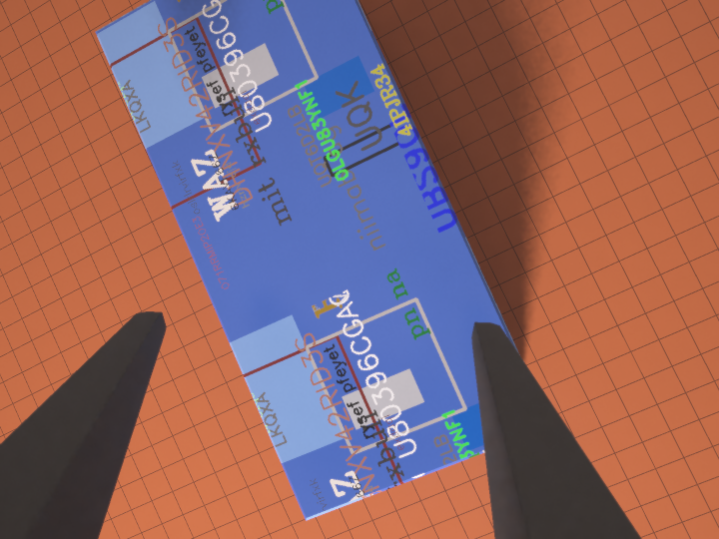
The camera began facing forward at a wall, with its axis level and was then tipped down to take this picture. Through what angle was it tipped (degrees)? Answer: 80 deg.
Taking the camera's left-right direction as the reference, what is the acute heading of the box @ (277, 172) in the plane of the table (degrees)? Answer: 66 deg.
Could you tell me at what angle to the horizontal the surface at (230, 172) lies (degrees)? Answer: 0 deg.
